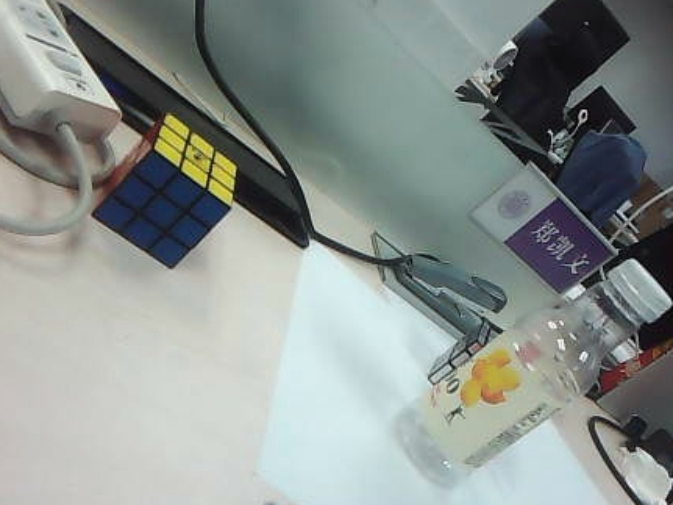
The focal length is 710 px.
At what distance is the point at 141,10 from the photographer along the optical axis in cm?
62.6

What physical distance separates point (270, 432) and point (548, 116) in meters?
2.308

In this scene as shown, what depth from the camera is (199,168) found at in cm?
42.3

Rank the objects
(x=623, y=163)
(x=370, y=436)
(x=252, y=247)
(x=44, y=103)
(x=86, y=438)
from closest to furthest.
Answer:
1. (x=86, y=438)
2. (x=44, y=103)
3. (x=370, y=436)
4. (x=252, y=247)
5. (x=623, y=163)

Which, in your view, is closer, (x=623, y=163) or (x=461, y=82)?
(x=461, y=82)

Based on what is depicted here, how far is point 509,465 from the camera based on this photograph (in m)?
0.626

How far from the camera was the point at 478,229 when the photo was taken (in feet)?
2.631

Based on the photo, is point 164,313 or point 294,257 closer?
point 164,313

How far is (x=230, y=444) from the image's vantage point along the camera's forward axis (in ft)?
1.222

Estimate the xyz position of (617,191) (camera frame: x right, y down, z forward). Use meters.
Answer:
(1.421, -0.308, 3.551)

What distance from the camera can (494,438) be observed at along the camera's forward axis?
48.6 cm

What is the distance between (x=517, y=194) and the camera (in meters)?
0.771

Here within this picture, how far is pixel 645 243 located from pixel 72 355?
1066 mm

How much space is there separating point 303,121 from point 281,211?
138 mm

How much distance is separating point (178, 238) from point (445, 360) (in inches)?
11.68

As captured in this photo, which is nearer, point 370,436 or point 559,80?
point 370,436

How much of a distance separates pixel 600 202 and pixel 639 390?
2.766 metres

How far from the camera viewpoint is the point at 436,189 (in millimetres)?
768

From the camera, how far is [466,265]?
2.722 feet

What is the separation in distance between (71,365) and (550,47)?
7.651 feet

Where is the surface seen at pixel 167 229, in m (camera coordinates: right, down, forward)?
(-0.100, -0.014, 0.423)

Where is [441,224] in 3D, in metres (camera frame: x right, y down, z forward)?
(0.118, -0.032, 0.794)

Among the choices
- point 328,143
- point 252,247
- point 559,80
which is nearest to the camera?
point 252,247
